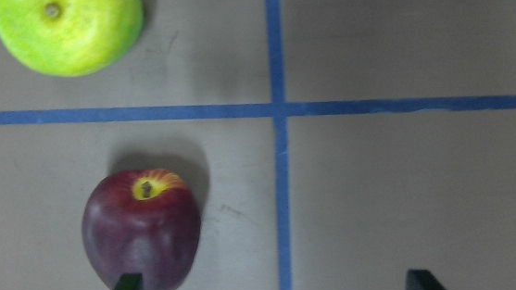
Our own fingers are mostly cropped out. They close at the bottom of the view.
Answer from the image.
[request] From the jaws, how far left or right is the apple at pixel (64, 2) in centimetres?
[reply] It comes to 10.1 centimetres to the left.
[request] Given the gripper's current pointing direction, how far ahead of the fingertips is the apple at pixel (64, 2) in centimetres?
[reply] 6.8 centimetres.
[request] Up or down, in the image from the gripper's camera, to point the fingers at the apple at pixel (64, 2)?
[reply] Shift up, then it points at the apple at pixel (64, 2).
